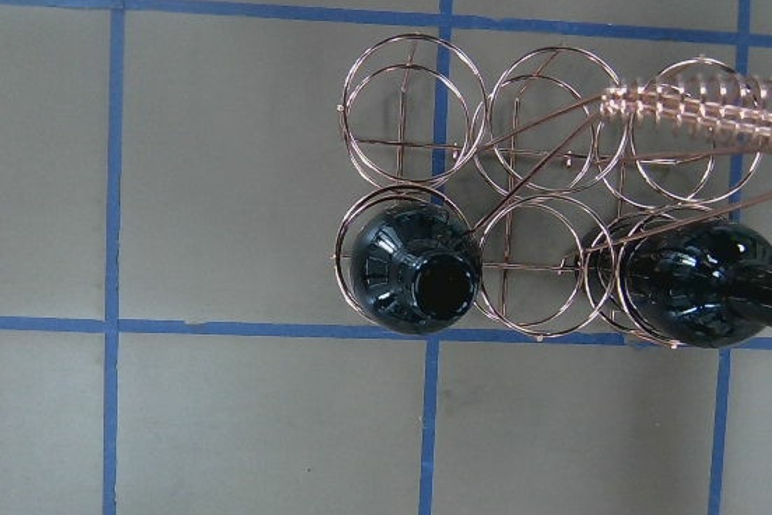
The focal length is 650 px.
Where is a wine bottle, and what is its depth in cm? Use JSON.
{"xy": [409, 269], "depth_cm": 26.5}
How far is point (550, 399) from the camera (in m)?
0.510
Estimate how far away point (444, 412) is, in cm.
50.6
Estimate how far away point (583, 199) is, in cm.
50.0
